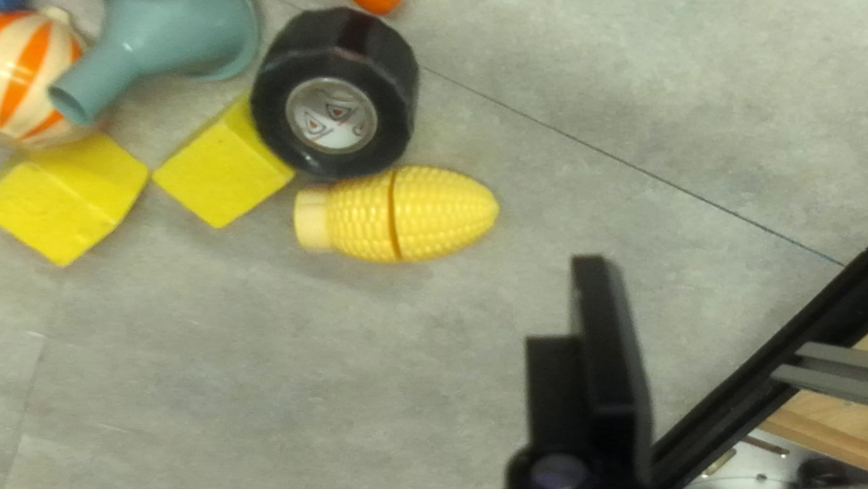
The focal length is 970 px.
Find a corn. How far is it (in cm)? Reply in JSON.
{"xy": [397, 213], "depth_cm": 36.2}
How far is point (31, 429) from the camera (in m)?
0.513
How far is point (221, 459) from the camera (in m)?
0.526
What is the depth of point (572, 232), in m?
0.408
